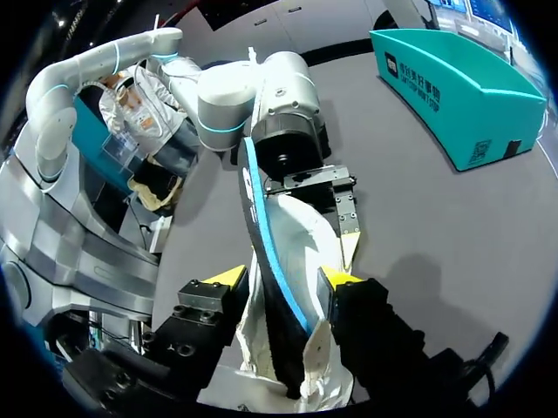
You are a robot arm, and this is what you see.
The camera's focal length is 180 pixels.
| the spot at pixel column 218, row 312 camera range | 3 inches |
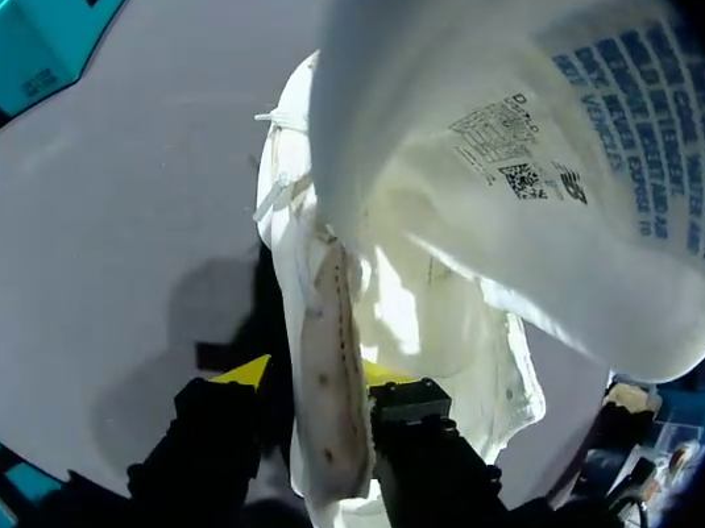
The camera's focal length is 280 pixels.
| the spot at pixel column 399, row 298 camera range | 6 inches |
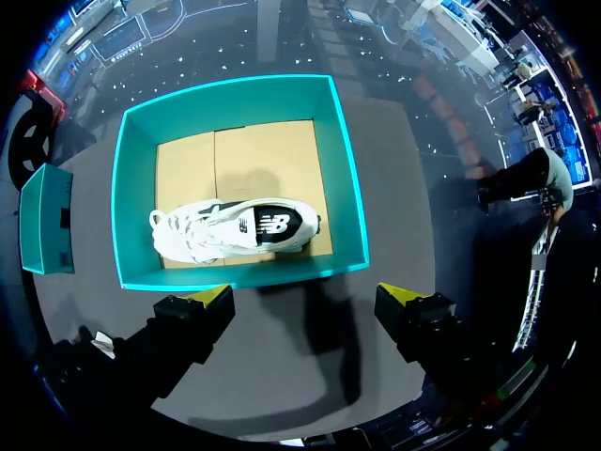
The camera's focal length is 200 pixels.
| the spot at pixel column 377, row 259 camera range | 16 inches |
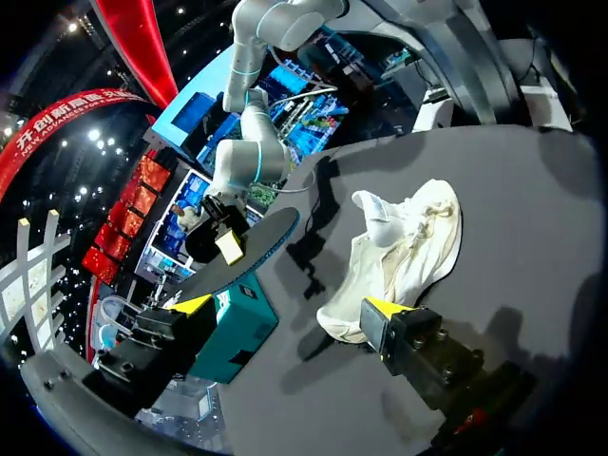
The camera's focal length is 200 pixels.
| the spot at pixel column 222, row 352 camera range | 16 inches |
